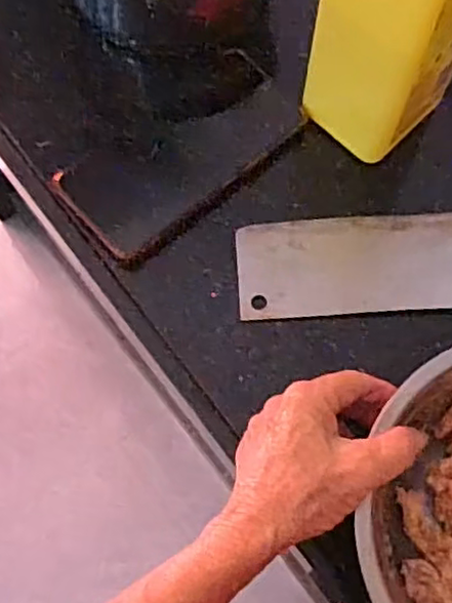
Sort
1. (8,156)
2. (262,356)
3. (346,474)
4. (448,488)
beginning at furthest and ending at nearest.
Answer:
(8,156) > (262,356) > (448,488) > (346,474)

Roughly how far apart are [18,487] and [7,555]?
0.382ft

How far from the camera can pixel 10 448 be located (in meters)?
1.255

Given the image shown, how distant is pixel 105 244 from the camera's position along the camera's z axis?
0.463 m

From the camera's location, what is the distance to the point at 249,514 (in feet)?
1.049

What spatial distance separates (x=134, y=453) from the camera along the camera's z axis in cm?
122.1

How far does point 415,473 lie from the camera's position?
39.9 centimetres

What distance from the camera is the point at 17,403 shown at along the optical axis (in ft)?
4.235

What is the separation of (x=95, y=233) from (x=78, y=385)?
34.14 inches

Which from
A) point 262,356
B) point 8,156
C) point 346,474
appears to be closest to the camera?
point 346,474

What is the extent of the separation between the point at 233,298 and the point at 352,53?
163 millimetres

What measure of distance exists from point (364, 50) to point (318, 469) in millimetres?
244

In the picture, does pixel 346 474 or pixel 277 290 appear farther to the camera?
pixel 277 290

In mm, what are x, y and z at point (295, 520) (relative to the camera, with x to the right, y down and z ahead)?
(33, 105, 320)

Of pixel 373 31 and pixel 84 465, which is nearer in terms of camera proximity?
pixel 373 31

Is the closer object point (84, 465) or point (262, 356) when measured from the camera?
point (262, 356)

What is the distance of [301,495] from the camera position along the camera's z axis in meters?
0.323

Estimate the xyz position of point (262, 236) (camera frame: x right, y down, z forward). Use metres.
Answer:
(0.025, -0.042, 0.462)

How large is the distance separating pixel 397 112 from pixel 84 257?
0.715 feet

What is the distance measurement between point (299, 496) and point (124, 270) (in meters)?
0.201

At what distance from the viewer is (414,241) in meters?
0.462

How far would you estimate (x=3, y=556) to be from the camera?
46.32 inches

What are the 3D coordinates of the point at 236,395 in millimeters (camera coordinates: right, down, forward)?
(7, 59, 424)
